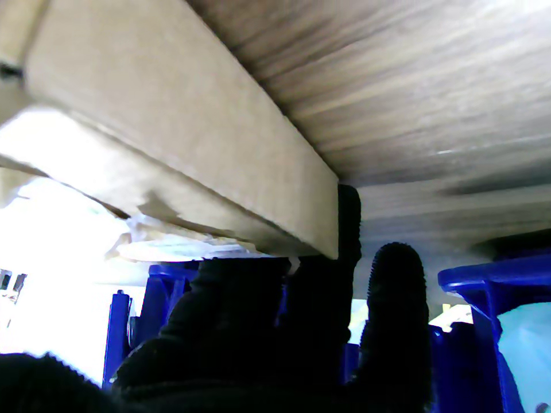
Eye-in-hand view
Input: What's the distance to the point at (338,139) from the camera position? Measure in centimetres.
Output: About 10 centimetres.
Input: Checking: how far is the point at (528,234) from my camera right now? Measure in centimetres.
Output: About 16 centimetres.
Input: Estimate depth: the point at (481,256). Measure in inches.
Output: About 8 inches.
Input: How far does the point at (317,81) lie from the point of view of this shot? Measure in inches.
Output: About 3 inches.
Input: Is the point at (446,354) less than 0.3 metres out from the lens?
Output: Yes.
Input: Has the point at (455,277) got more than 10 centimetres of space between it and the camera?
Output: Yes.
